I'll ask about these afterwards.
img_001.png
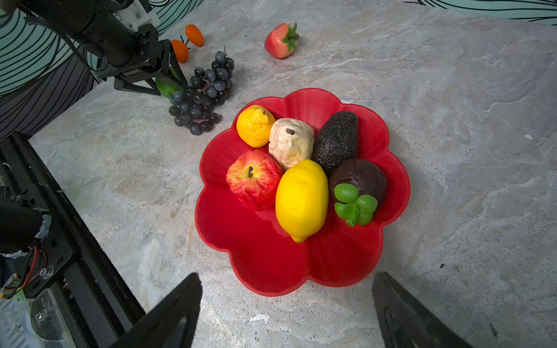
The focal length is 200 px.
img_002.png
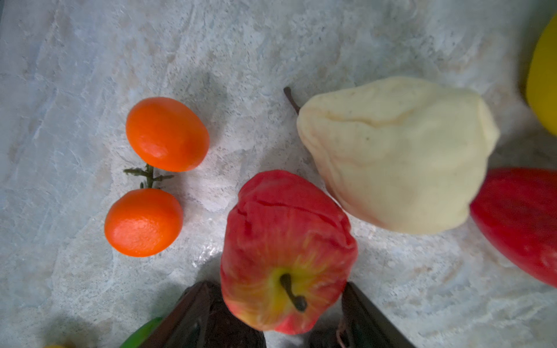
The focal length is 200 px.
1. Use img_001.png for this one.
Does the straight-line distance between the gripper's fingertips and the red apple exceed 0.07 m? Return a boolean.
true
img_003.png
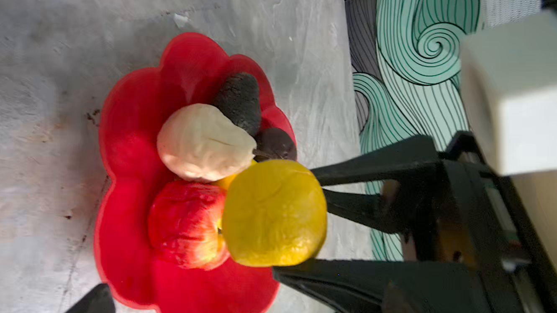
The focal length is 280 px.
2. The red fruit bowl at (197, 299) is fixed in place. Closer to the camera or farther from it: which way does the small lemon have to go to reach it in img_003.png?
farther
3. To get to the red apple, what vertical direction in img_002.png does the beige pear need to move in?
down
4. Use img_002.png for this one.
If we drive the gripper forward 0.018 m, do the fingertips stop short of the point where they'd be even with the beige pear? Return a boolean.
false
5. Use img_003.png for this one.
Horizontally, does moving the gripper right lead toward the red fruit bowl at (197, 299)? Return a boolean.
false
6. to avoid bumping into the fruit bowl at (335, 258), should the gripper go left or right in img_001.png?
left
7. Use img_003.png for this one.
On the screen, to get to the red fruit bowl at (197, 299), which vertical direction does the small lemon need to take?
down
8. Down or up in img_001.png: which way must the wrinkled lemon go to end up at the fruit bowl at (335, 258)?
down
